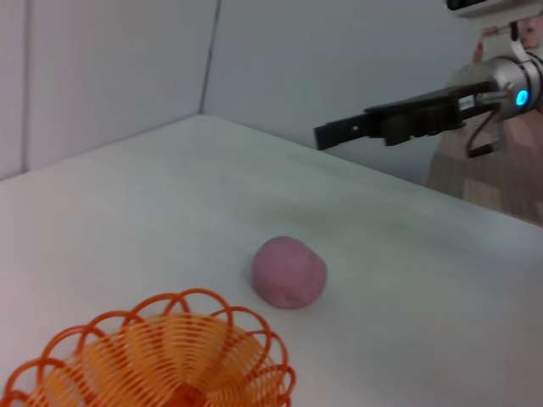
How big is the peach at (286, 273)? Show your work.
Physical size ≈ 6.2 cm
Endpoints: (258, 250), (317, 298)
Size in pixels = sqrt((317 - 258)^2 + (298 - 250)^2) = 76 px
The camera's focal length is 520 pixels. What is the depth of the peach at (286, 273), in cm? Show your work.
Depth = focal length * physical size / size in pixels = 520 * 6.2 / 76 = 42.4 cm
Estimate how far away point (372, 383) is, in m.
0.364
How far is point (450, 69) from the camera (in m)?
0.720
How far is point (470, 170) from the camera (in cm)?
244.7
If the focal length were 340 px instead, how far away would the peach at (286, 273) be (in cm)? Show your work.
Depth = focal length * physical size / size in pixels = 340 * 6.2 / 76 = 27.7 cm
